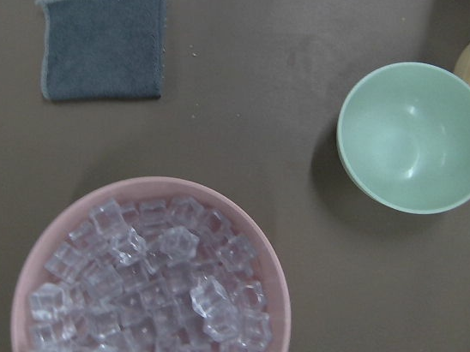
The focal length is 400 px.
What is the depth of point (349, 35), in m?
0.421
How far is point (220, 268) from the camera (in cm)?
32.8
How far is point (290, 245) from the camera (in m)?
0.381
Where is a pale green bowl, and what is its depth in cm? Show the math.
Pixel: (416, 137)
Edges: (416, 62), (416, 212)
Span in the image = 212 - 62 = 150 px
Actual span ≈ 13.3 cm
Depth = focal length × actual span / span in the image = 400 × 13.3 / 150 = 35.5 cm
